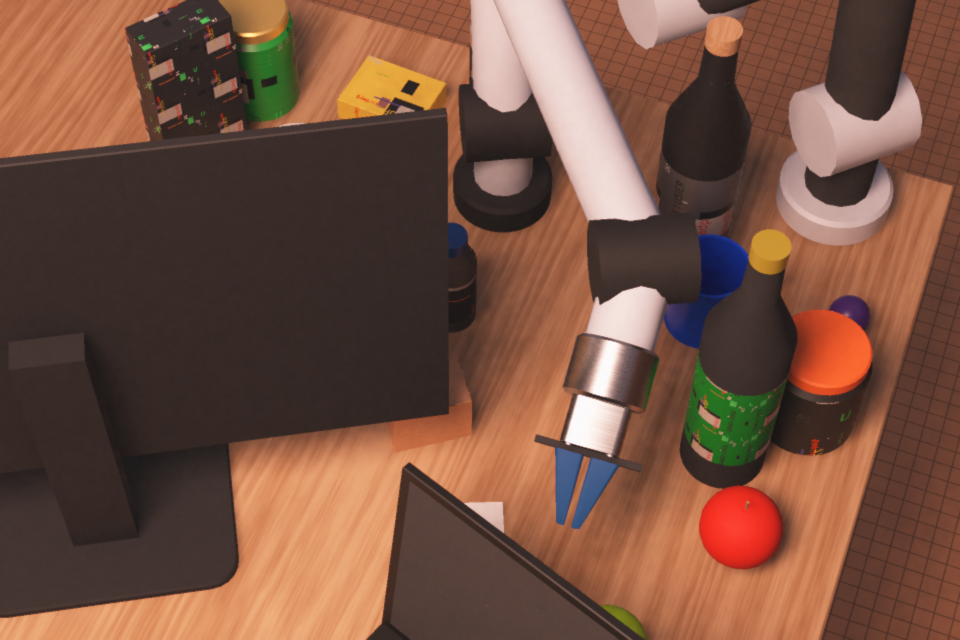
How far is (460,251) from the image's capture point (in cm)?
156.2

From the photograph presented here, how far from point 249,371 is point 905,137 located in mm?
657

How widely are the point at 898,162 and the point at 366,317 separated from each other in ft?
4.947

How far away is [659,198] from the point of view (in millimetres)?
1618

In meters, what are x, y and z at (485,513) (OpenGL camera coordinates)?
(0.005, -0.168, -1.530)

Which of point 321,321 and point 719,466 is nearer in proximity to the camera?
point 321,321

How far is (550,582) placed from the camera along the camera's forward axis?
4.115 ft

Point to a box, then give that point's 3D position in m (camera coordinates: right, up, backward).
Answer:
(187, 71), at (-0.272, 0.231, -1.635)

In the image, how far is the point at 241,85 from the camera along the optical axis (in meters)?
1.747

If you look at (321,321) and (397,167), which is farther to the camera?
(321,321)

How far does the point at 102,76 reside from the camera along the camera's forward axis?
1.828 m

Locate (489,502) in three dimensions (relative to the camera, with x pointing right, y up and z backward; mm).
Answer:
(8, -159, -1536)

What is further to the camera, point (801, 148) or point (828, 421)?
point (801, 148)

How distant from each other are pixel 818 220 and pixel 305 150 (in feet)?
2.208

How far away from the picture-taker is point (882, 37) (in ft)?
4.990

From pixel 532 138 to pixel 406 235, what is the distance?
1.253 ft

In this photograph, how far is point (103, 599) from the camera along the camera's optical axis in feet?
4.827

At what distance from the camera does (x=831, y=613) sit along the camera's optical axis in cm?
221.4
